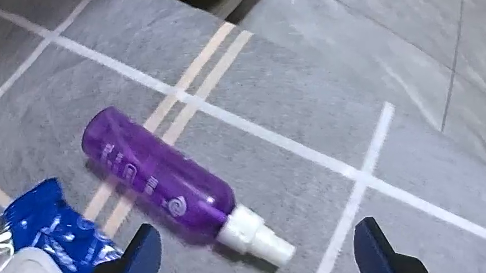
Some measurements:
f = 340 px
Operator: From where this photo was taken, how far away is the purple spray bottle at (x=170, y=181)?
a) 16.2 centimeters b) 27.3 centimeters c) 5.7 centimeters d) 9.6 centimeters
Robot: a) 16.2 centimeters
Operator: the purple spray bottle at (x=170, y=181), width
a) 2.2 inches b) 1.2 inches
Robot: b) 1.2 inches
